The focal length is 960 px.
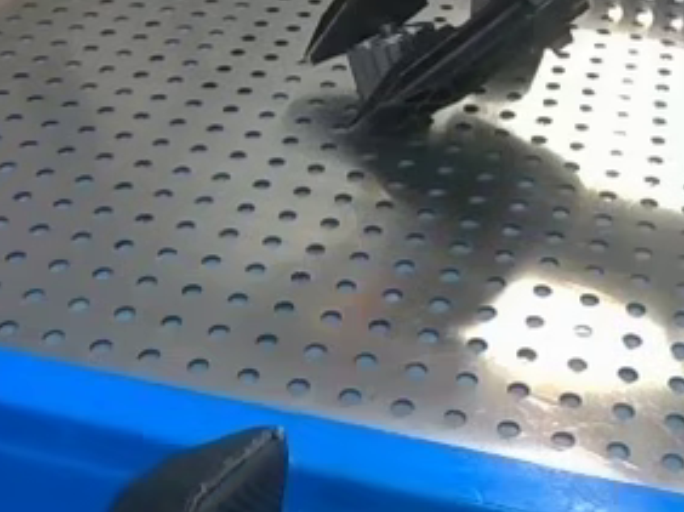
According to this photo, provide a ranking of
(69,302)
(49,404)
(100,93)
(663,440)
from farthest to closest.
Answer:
(100,93), (69,302), (663,440), (49,404)

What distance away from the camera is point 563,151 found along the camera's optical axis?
0.361m

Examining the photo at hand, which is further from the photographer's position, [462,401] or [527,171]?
[527,171]

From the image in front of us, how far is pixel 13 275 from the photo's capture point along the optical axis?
0.309 m

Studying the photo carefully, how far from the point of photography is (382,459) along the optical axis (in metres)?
0.165

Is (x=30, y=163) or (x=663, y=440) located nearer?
(x=663, y=440)

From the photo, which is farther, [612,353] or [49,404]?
[612,353]

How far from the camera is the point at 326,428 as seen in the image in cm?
17.1

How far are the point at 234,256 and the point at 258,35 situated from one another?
16.1cm

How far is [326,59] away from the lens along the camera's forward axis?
1.373ft

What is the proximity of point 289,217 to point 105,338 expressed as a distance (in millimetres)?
80

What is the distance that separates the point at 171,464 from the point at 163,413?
89 mm

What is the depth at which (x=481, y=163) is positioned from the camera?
1.161ft

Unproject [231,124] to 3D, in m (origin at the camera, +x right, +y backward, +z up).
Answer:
(-0.042, -0.378, 0.049)

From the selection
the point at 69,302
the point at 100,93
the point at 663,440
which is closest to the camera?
the point at 663,440

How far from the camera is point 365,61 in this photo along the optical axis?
37.9 cm

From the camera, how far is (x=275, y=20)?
17.76 inches

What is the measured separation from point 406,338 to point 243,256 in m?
0.065

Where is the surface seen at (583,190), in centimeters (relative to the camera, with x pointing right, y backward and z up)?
(8.7, -34.1, 2.4)

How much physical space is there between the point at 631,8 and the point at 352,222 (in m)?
0.223

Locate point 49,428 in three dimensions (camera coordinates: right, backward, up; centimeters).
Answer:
(-5.4, -18.0, -3.3)

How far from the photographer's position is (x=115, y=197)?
13.42 inches

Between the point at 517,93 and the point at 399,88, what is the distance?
0.194 feet
